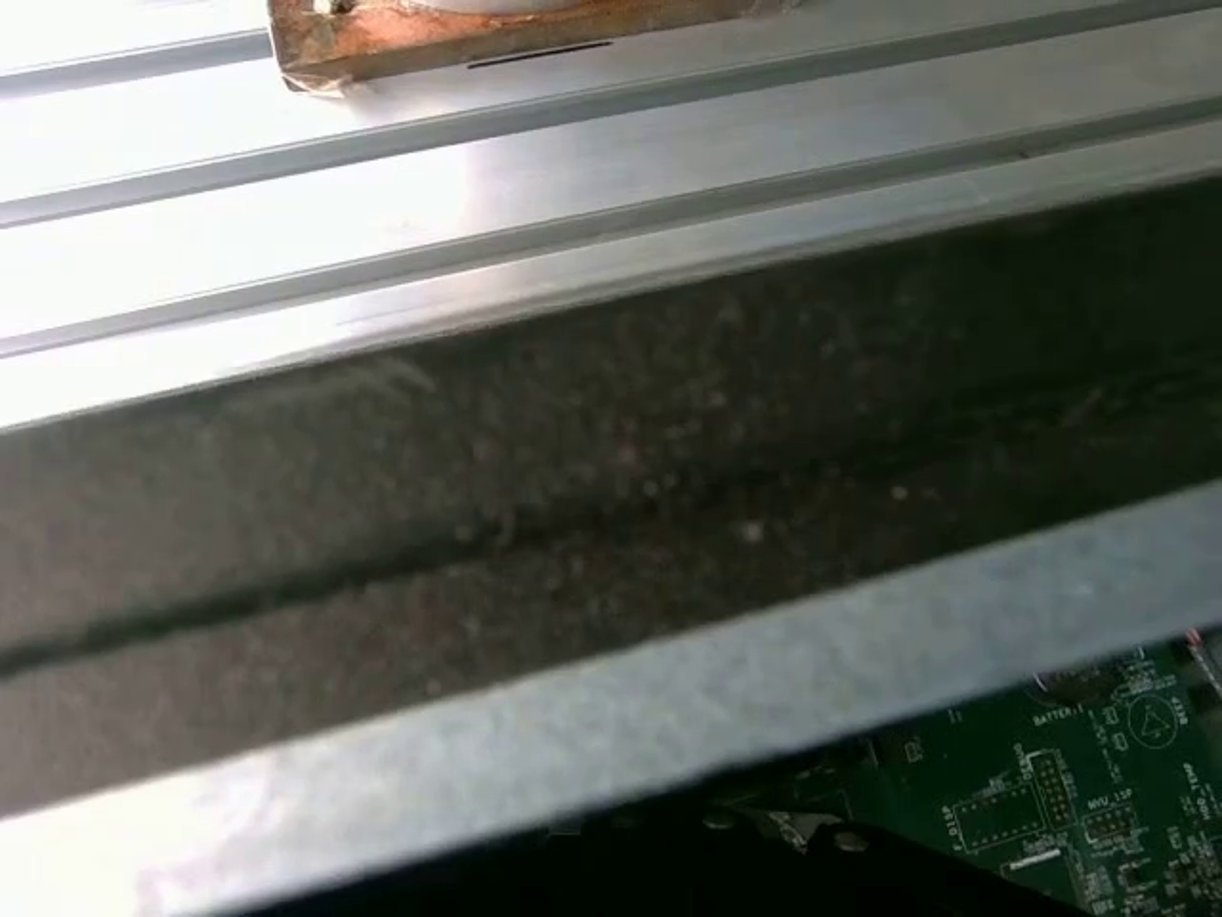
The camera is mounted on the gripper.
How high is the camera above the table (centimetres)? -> about 19.9 cm
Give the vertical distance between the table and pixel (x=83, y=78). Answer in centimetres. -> about 0.0 cm
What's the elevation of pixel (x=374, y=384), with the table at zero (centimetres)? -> about 17.2 cm
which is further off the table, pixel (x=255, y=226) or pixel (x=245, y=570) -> pixel (x=245, y=570)
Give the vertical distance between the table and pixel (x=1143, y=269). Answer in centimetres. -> about 17.2 cm
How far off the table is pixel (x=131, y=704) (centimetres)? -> about 17.1 cm
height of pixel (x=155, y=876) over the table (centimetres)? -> about 17.0 cm
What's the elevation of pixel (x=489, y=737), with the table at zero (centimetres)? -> about 17.1 cm
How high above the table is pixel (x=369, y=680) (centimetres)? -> about 17.1 cm
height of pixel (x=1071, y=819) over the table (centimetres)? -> about 2.1 cm
